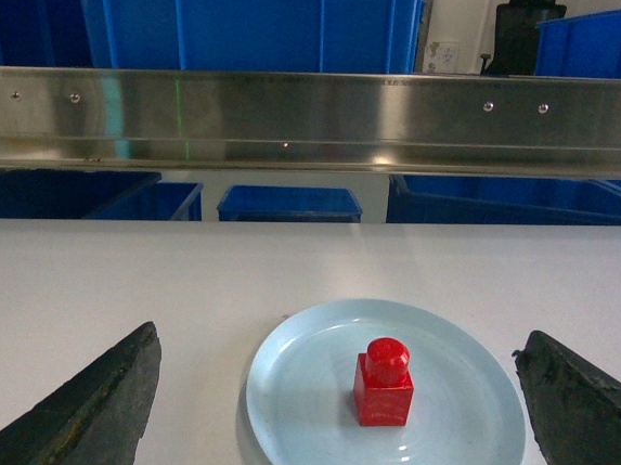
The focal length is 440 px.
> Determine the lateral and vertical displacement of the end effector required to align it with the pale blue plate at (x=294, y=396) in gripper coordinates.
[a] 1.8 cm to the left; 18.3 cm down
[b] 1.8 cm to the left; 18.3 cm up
a
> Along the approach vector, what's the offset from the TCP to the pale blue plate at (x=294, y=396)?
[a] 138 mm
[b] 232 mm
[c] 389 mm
a
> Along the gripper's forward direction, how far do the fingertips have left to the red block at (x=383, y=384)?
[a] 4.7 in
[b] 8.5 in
a
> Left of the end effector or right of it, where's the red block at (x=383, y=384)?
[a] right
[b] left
a
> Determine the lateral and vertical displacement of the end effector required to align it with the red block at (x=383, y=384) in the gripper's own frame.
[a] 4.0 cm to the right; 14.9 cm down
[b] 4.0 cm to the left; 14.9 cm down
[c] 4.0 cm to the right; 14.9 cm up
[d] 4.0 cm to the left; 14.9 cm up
a
